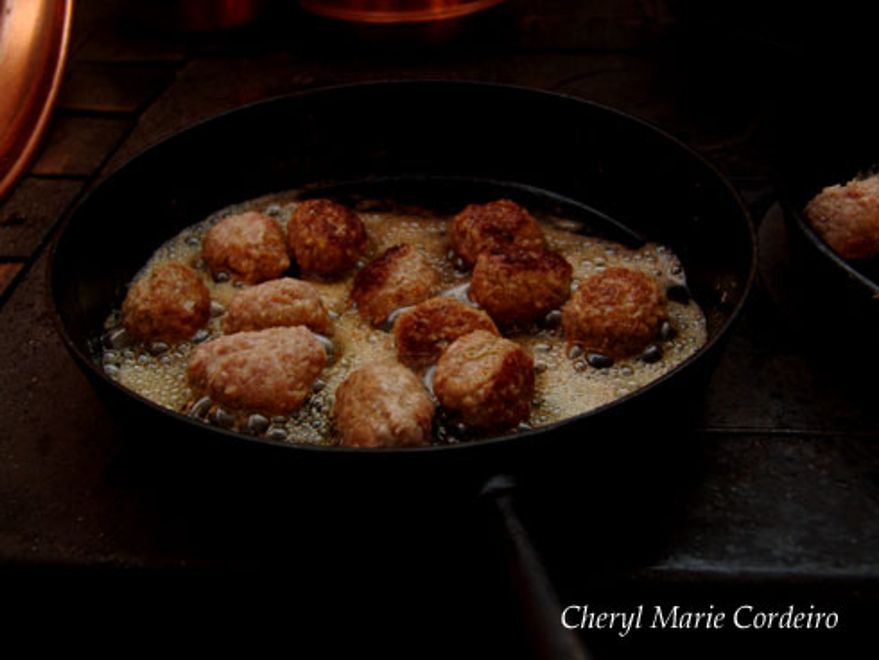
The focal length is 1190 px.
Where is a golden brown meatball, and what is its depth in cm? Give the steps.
Pixel: (259, 370)
Edges: (187, 377), (325, 363)
Apparent size = √((325 − 187)² + (377 − 363)²) = 139 px
Actual size ≈ 6.0 cm
Distance from the camera = focal length × actual size / apparent size = 1190 × 6.0 / 139 = 51.4 cm
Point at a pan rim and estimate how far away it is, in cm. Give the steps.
Pixel: (402, 451)
Edges: (47, 295), (752, 257)
Apparent size = √((752 − 47)² + (295 − 257)²) = 706 px
Actual size ≈ 24.7 cm
Distance from the camera = focal length × actual size / apparent size = 1190 × 24.7 / 706 = 41.6 cm
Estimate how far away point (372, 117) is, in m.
0.670
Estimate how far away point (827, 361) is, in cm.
56.0
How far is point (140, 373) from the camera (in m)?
0.545
